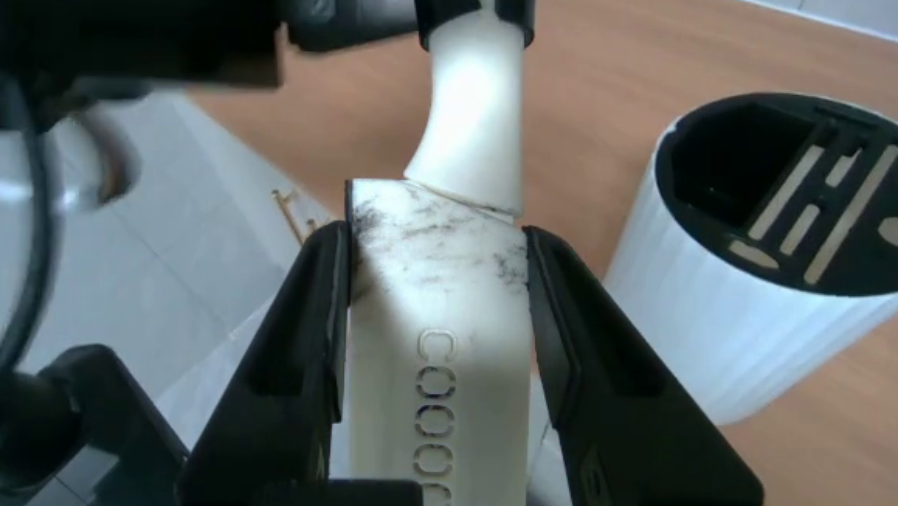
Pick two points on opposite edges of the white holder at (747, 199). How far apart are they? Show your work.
True size ≈ 15.6 cm
Edges: (687, 114), (849, 343)
Size in pixels = √((849 - 687)² + (343 - 114)²) = 281 px
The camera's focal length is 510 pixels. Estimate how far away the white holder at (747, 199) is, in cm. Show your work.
Depth = focal length × true size / size in pixels = 510 × 15.6 / 281 = 28.3 cm
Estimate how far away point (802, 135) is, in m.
0.312
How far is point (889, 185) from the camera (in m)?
0.279
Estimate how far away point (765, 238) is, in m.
0.274
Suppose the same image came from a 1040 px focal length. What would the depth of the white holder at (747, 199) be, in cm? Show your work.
Depth = focal length × true size / size in pixels = 1040 × 15.6 / 281 = 57.7 cm
